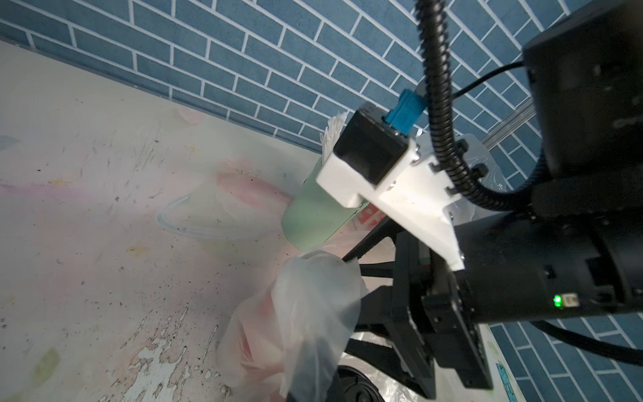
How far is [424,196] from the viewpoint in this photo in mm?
103

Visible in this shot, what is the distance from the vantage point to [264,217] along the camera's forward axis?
439 millimetres

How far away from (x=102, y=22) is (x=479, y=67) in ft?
2.490

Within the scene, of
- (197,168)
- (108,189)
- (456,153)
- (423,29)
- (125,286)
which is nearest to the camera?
(423,29)

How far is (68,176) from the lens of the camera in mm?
312

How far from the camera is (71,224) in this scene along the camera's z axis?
0.287m

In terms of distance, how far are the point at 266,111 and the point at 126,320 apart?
0.474 meters

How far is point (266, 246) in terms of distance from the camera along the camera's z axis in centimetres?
40.8

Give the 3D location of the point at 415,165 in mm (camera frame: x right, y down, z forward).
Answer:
(45, -21, 99)

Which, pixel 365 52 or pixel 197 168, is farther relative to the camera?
pixel 365 52

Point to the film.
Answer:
[313, 306]

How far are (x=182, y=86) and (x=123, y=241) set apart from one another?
0.334 m

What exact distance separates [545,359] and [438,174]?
31.24 inches

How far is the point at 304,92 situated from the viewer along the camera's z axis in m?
0.540

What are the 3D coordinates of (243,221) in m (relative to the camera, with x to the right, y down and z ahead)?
(-0.129, 0.011, 0.410)

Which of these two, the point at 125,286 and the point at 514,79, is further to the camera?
the point at 514,79

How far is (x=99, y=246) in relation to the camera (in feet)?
0.949

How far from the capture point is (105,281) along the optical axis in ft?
0.903
